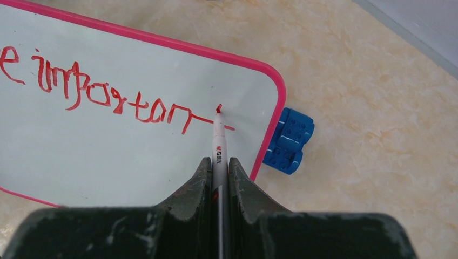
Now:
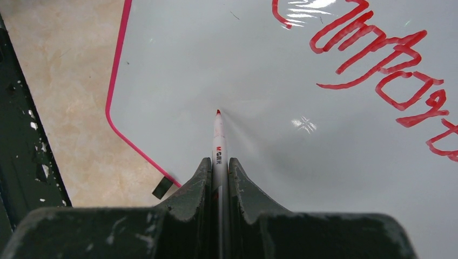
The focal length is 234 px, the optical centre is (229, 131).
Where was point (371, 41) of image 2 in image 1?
[62, 75]
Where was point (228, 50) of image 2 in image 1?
[11, 109]
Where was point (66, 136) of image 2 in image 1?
out of view
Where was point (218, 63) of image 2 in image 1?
[14, 118]
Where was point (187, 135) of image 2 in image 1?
[42, 171]
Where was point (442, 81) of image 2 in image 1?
[107, 83]
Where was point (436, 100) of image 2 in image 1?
[115, 94]
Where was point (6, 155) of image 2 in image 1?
out of view
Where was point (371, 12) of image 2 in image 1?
[48, 61]
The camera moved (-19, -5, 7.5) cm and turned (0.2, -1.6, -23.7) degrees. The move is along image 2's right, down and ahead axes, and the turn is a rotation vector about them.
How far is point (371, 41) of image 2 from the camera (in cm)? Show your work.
In image 1: (62, 75)
Lens distortion: small
Corrected for the turn = (62, 75) rotated by (-0.2, 1.6, 23.7) degrees = (107, 17)
Disparity in x = 107 - 371 = -264 px
Pixels from centre = 107 - 229 = -122 px
Depth = (focal length · move right - pixels from centre · move ahead) / disparity = (234 · (-19) - (-122) · 7.5) / (-264) = (-4446 - (-915)) / (-264) = -3531 / (-264) = 13.4 cm
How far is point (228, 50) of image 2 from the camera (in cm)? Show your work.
In image 1: (11, 109)
Lens distortion: small
Corrected for the turn = (11, 109) rotated by (-0.2, 1.6, 23.7) degrees = (49, 28)
Disparity in x = 49 - 228 = -179 px
Pixels from centre = 49 - 229 = -180 px
Depth = (focal length · move right - pixels from centre · move ahead) / disparity = (234 · (-19) - (-180) · 7.5) / (-179) = (-4446 - (-1350)) / (-179) = -3096 / (-179) = 17.3 cm
